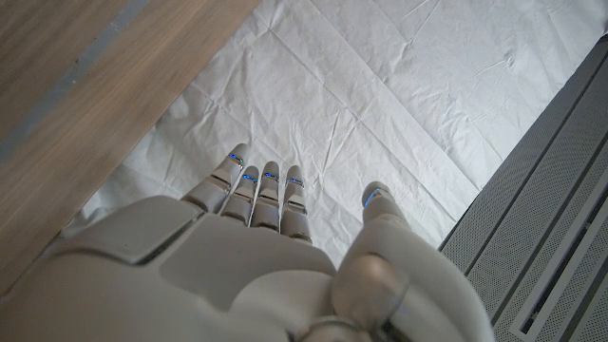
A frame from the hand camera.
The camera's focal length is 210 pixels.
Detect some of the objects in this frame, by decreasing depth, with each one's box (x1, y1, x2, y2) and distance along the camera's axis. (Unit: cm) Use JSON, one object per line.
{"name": "gray perforated metal panel", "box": [440, 43, 608, 273], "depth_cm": 126.2}
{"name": "white cloth sheet", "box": [75, 0, 608, 265], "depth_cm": 59.6}
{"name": "brown wooden board", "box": [0, 0, 258, 294], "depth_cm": 27.0}

